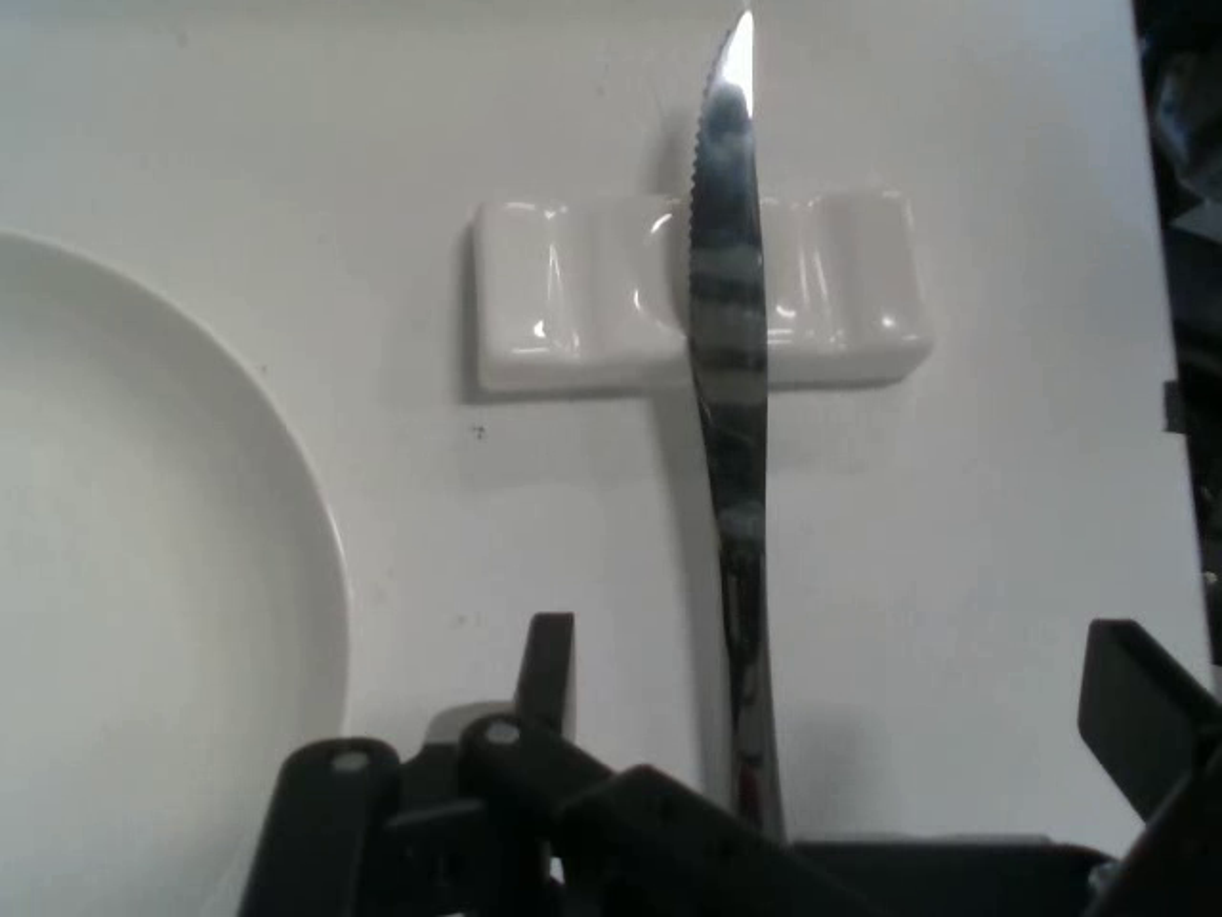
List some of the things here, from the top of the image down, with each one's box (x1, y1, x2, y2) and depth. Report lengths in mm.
- silver serrated knife: [689, 11, 783, 841], 255 mm
- white ceramic cutlery rest: [474, 191, 934, 394], 261 mm
- white plate: [0, 235, 346, 917], 254 mm

